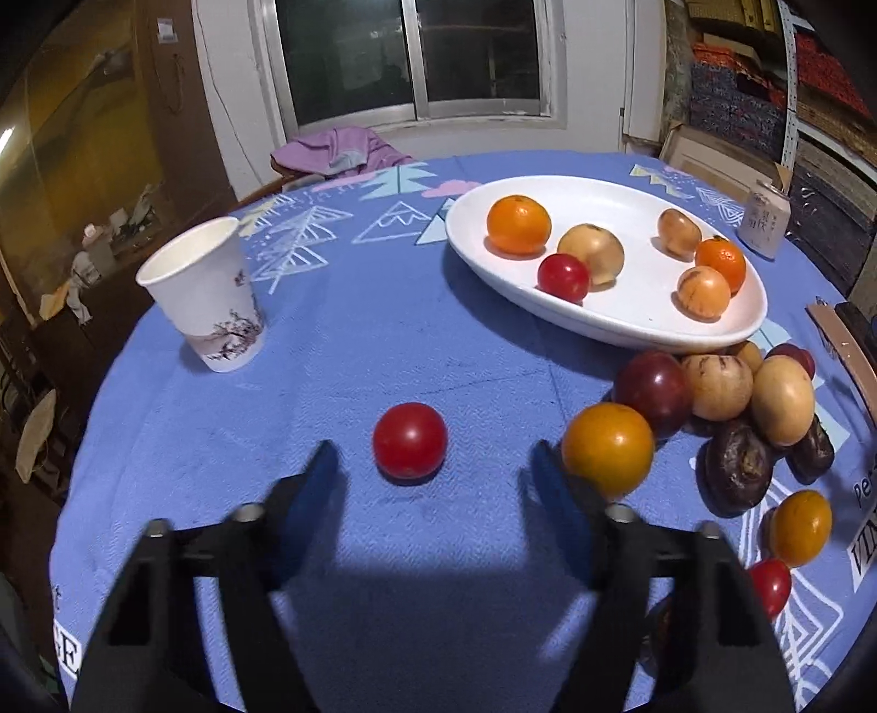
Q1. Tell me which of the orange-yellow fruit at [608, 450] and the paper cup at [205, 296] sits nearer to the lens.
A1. orange-yellow fruit

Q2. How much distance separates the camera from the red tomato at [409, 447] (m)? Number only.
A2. 0.118

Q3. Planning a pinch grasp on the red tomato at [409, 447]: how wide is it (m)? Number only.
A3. 0.029

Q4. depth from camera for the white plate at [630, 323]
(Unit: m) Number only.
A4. 0.131

